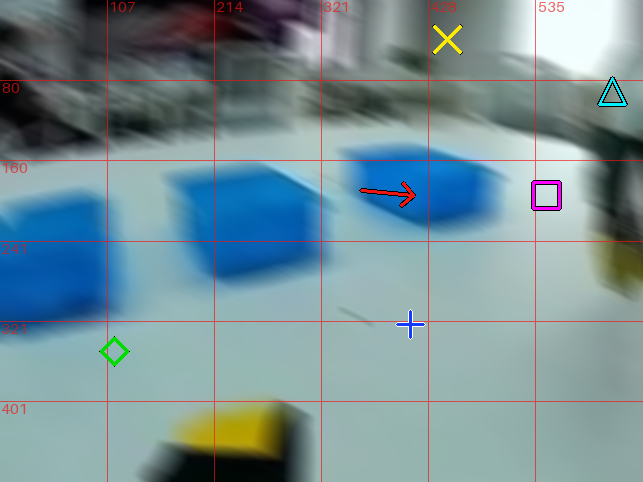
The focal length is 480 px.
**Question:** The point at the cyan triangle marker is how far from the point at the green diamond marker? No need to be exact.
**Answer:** Approximately 37 cm

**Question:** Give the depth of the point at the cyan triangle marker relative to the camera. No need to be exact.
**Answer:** Approximately 25 cm

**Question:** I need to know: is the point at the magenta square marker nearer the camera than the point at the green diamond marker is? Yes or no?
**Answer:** No

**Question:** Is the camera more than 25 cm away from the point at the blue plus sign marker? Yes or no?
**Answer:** Yes

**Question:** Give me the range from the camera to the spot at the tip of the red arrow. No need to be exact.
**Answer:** Approximately 52 cm

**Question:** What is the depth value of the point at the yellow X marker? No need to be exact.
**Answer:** Approximately 489 cm

